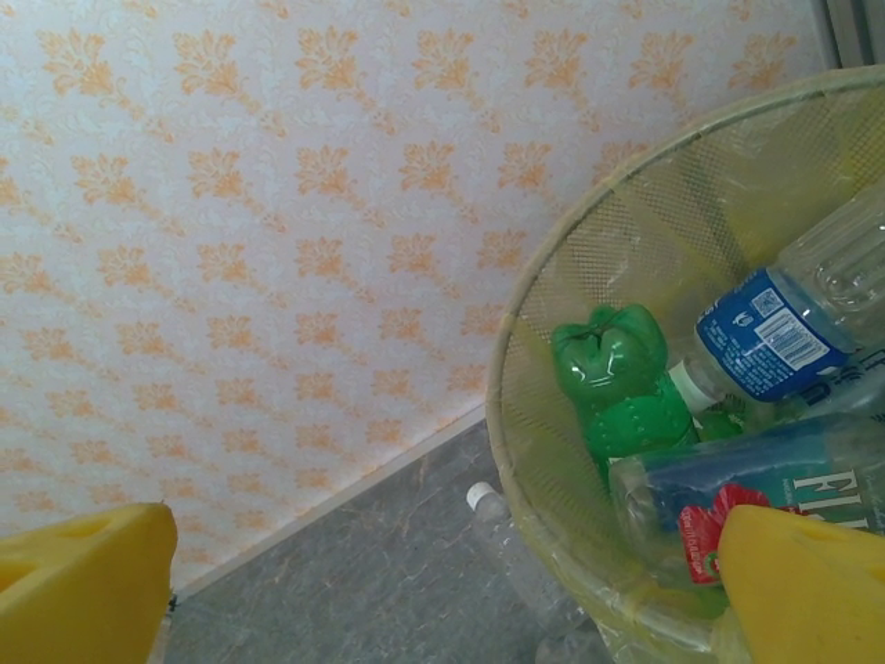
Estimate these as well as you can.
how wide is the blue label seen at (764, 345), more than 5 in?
nope
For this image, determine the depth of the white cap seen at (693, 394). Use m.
Close to 0.313 m.
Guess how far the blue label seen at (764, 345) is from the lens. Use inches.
The depth is 10.7 in.
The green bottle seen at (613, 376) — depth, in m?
0.279 m.
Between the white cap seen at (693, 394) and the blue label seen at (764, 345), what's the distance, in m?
Estimated: 0.054 m.
